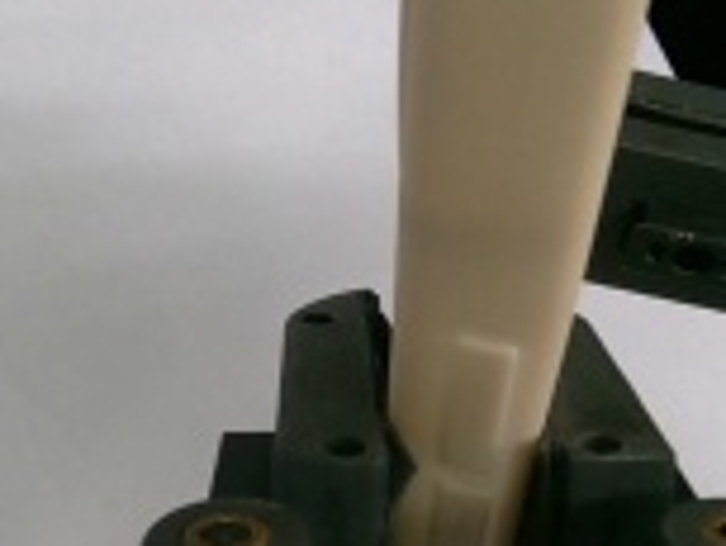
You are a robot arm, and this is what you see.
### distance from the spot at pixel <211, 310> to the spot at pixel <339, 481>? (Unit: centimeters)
~16.0 centimeters.

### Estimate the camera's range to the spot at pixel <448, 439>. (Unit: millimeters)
~86 millimeters.

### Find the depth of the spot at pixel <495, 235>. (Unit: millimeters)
~74 millimeters.

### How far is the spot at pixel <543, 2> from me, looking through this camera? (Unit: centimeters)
~6.4 centimeters.

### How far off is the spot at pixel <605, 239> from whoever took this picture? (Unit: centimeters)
~15.7 centimeters.

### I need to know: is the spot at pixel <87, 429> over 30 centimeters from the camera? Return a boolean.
False

